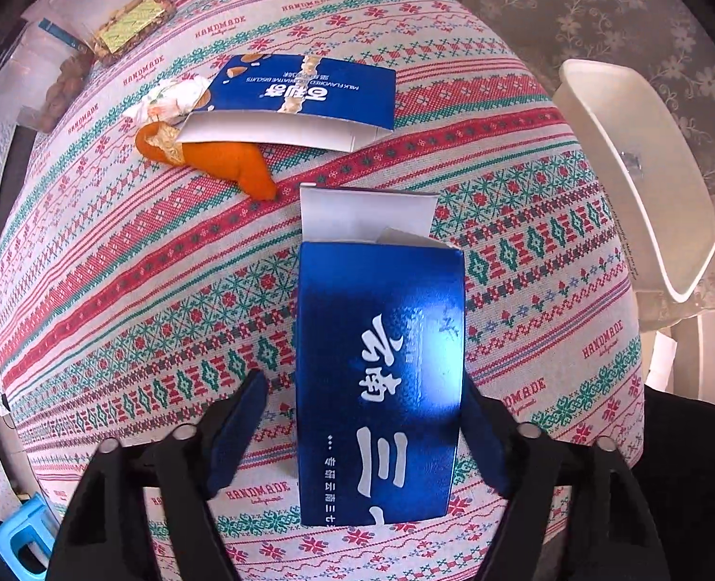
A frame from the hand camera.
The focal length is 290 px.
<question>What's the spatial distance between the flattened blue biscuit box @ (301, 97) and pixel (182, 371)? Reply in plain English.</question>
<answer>That's roughly 14.3cm.</answer>
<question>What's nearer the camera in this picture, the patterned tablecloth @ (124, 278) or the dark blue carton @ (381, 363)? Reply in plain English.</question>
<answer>It looks like the dark blue carton is nearer.</answer>
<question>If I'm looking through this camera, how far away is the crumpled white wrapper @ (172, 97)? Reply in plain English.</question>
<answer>It's 11.6cm away.</answer>
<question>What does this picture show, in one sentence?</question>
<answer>It shows a gripper's view of an open blue box with white Chinese characters over a table covered with a patterned cloth, with another blue box and an orange item nearby.</answer>
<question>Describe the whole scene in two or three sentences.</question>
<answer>A shiny blue box with white Chinese characters and an open end is between two black gripper fingers above a table with a patterned cloth. Beyond it lie another open blue box, for biscuits, and a curved orange item that looks like peel. A white plastic bin stands off the table on the right, and clear containers sit at the upper left.</answer>
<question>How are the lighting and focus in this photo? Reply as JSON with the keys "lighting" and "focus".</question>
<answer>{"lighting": "bright overall, with some glare on shiny surfaces", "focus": "mostly clear, with slight softness"}</answer>
